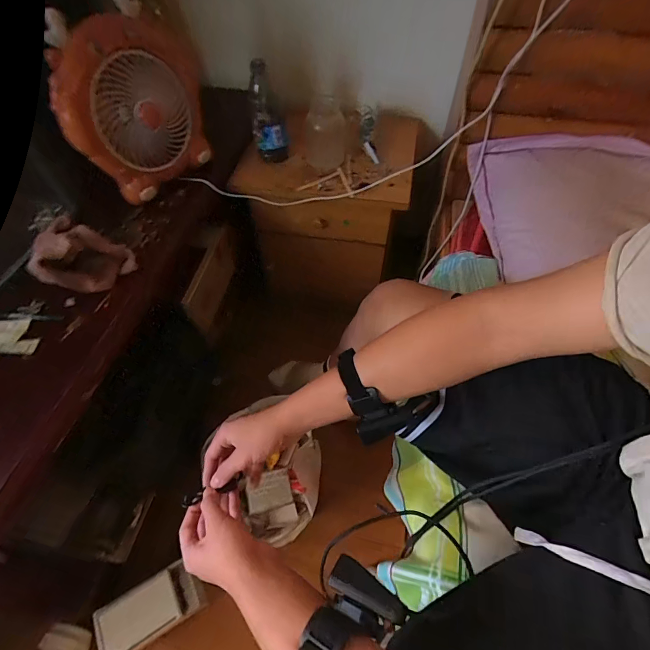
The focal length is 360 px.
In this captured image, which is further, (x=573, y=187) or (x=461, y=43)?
(x=573, y=187)

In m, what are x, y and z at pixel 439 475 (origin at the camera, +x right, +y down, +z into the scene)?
(0.156, 0.204, 0.494)

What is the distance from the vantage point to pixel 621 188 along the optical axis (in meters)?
0.707

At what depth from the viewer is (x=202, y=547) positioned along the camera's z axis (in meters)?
0.390

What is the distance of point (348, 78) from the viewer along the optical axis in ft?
2.852

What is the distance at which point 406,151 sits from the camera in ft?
3.317

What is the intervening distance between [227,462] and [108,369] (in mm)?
351

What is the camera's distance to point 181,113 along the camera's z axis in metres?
0.657

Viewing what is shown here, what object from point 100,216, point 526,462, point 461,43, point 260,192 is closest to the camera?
point 526,462

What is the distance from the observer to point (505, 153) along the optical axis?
727 millimetres

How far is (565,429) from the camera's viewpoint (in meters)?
0.394

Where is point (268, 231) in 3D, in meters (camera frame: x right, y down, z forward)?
(-0.138, -0.228, 0.895)

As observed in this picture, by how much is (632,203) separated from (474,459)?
22.77 inches

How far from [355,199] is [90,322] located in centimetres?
54.9

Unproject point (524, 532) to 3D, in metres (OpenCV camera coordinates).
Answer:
(0.209, 0.218, 0.383)

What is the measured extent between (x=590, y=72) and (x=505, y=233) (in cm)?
26.2

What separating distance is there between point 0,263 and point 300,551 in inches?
32.93

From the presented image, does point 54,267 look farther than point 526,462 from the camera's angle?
Yes

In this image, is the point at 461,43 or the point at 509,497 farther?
the point at 461,43

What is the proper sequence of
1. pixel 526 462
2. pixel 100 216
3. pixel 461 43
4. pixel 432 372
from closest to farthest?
pixel 432 372 → pixel 526 462 → pixel 461 43 → pixel 100 216

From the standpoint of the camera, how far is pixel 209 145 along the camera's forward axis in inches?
28.54

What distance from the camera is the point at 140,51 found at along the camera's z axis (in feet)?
1.819

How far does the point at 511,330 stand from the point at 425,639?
296 millimetres
